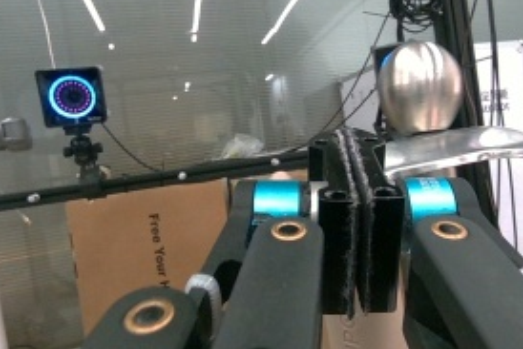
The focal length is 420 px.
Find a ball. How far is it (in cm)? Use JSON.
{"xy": [418, 86], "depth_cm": 15.4}
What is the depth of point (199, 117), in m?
2.724
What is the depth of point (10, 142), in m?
1.635
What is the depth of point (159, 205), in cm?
175.5
